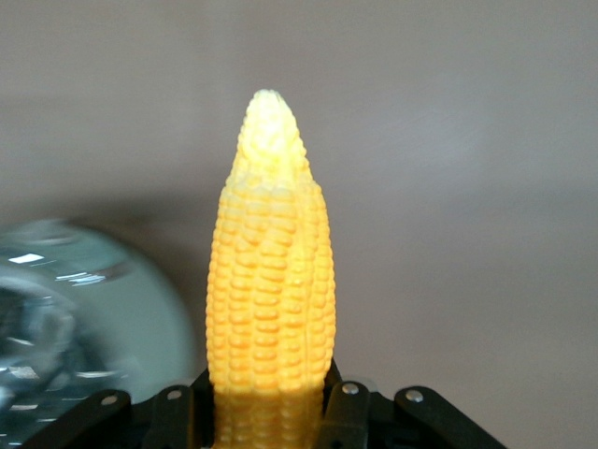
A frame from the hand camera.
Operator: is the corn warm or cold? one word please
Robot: unknown
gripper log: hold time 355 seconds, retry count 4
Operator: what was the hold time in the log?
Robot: 355 seconds
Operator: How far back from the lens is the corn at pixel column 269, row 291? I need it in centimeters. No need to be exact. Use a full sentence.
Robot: The corn at pixel column 269, row 291 is at a depth of 11 cm.
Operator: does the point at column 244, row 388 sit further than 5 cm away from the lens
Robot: yep
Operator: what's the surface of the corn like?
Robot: bumpy, with rows of kernels
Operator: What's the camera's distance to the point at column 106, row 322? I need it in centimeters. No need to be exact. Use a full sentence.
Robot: From where the picture was taken, the point at column 106, row 322 is about 27 cm away.
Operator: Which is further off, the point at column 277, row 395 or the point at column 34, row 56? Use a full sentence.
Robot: Between the point at column 34, row 56 and the point at column 277, row 395, the one that lies farther from the camera is the point at column 34, row 56.
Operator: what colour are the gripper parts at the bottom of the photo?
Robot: black
